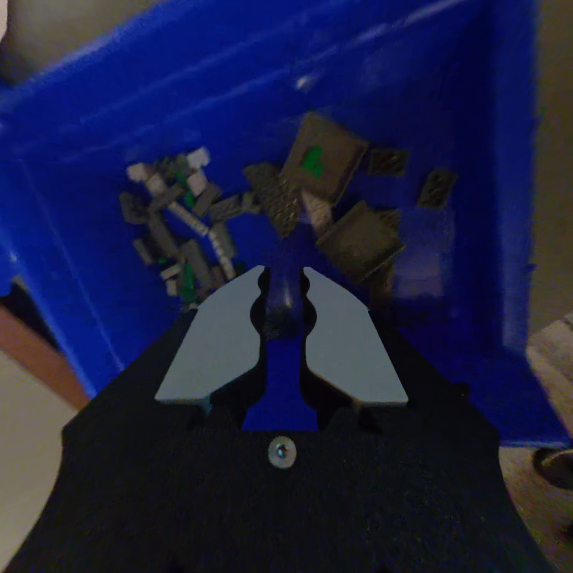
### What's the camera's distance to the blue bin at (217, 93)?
0.139 m.

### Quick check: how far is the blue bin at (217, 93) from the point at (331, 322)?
0.146 m.

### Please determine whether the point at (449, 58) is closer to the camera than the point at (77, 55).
No.

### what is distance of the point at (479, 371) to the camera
0.153 m.

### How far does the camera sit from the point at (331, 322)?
0.088 m.

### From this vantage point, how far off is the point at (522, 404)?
0.130 m.

